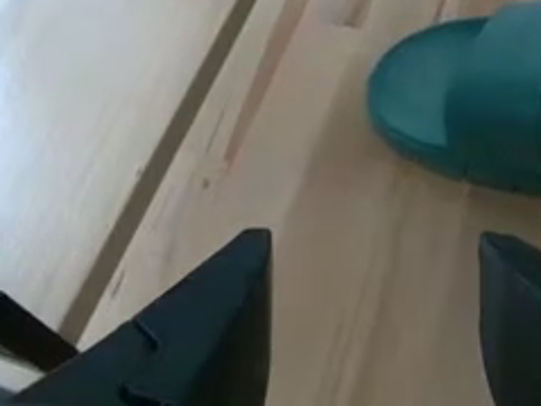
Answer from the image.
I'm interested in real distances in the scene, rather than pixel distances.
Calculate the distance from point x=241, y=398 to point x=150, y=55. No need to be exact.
21 centimetres.
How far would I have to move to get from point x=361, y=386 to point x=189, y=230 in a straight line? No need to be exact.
13 centimetres.
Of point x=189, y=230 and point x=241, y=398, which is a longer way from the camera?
Point x=189, y=230.
